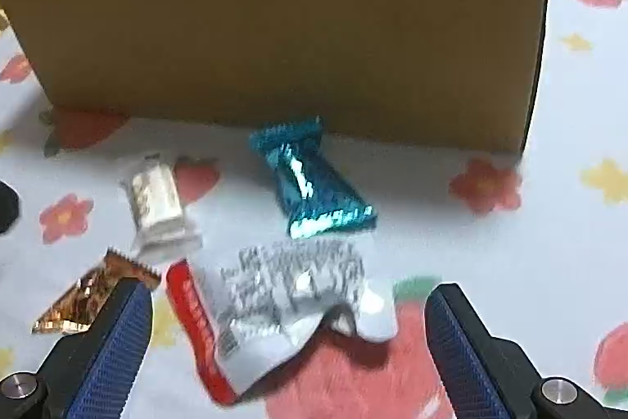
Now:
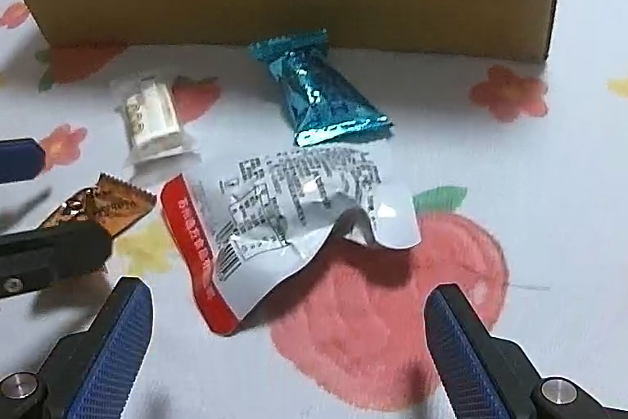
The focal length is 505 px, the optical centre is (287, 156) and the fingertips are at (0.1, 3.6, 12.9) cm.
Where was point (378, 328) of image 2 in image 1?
[359, 404]
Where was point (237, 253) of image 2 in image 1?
[236, 338]
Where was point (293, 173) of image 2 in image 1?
[287, 267]
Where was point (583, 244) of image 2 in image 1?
[544, 330]
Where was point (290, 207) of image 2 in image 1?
[284, 298]
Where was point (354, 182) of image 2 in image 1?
[341, 276]
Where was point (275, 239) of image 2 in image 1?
[270, 325]
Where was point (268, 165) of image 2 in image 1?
[265, 257]
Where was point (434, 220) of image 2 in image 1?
[411, 309]
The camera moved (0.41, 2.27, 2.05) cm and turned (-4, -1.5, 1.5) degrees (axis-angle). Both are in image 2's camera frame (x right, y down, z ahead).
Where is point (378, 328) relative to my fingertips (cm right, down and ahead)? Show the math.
In image 1: (359, 404)
Lens distortion: too large to triangulate
Depth: about 14.7 cm
Right of the camera: about 2.8 cm
Down from the camera: about 5.3 cm
From the fingertips = (right, down, depth) - fingertips = (2.8, 5.3, 14.7) - (0.1, 3.6, 12.9) = (2.7, 1.7, 1.8) cm
If I closed now, would that point be between the fingertips? no
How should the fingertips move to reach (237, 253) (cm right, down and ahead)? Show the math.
In image 1: (236, 338)
Lens distortion: too large to triangulate
Depth: about 15.5 cm
Right of the camera = (x - centre x) * depth / focal length = (237 - 287) * 15.5 / 505 = -1.5 cm
Down from the camera = (y - centre y) * depth / focal length = (253 - 156) * 15.5 / 505 = 3.0 cm
From the fingertips = (right, down, depth) - fingertips = (-1.5, 3.0, 15.5) - (0.1, 3.6, 12.9) = (-1.6, -0.6, 2.6) cm
If I closed now, would that point be between the fingertips? no
